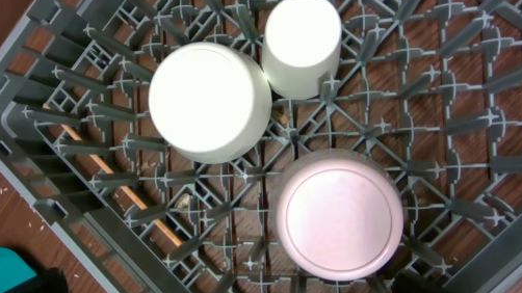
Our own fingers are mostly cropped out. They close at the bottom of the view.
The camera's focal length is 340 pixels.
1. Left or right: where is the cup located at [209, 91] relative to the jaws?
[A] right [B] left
B
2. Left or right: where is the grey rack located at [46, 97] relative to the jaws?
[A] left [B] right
A
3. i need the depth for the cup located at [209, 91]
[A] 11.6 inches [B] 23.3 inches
A
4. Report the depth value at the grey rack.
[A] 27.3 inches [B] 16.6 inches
B
